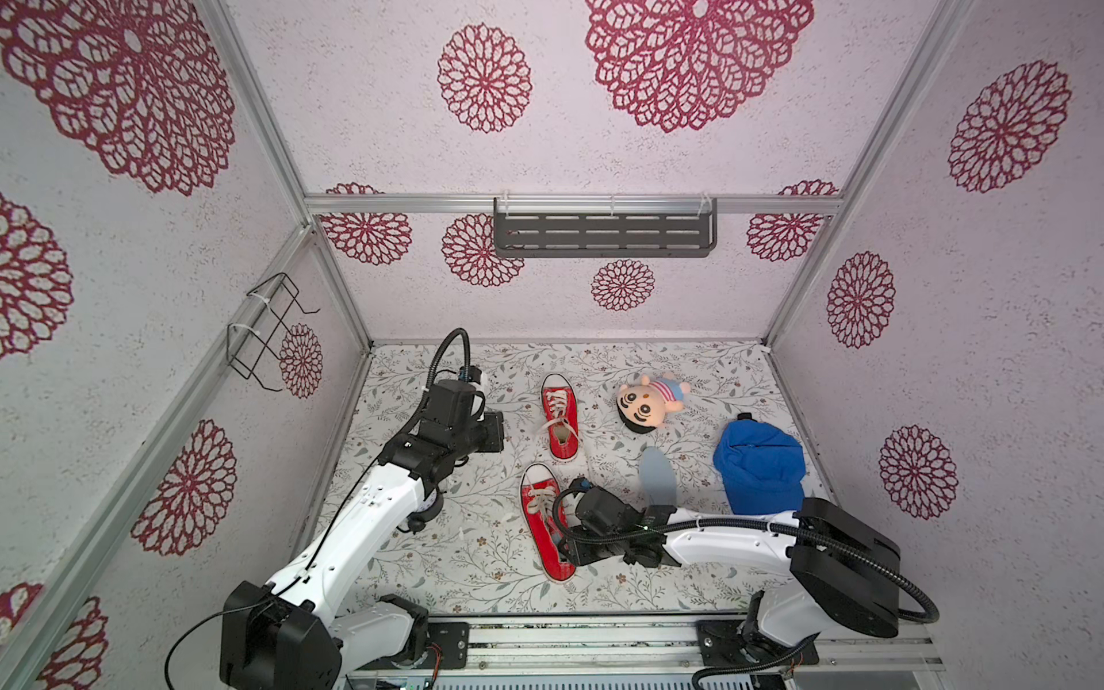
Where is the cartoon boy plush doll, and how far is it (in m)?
(643, 406), 0.990 m
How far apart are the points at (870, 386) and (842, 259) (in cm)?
30.2
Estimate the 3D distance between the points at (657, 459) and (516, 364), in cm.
45.8
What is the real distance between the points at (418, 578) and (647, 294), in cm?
88.2
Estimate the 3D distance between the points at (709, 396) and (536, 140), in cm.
73.3
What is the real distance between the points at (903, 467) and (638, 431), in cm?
51.3
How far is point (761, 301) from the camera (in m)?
1.18
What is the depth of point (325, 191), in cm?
93.6
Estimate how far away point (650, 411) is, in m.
0.98
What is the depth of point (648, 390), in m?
1.01
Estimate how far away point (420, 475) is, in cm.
53.1
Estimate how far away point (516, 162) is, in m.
0.89
